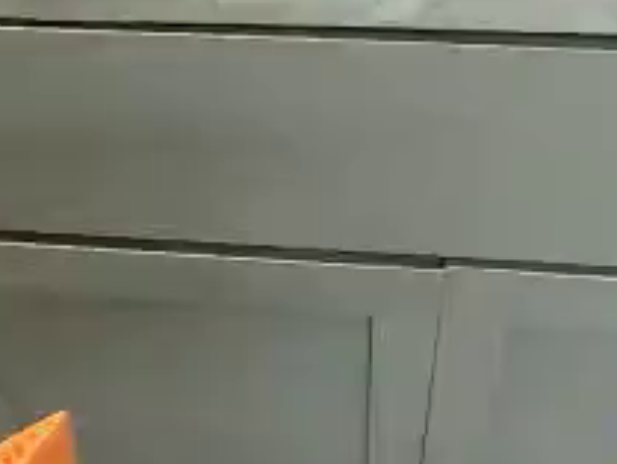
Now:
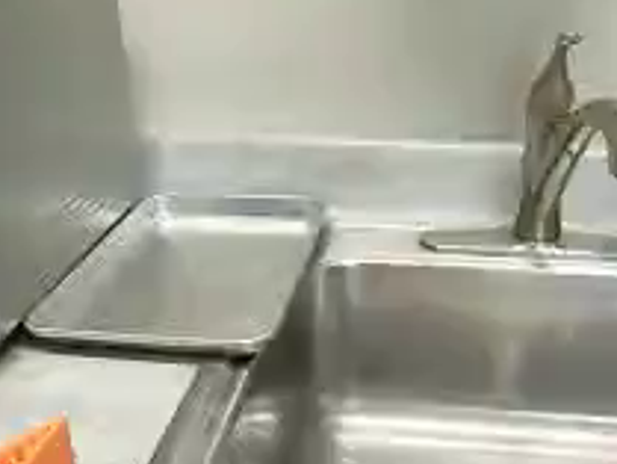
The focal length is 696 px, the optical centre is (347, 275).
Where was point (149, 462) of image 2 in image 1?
out of view
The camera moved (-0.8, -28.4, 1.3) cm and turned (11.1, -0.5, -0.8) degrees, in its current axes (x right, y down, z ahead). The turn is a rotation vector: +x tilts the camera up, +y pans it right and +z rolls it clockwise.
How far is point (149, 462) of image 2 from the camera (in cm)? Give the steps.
Match in image 1: out of view, so can't triangulate
Depth by eye: about 47.4 cm
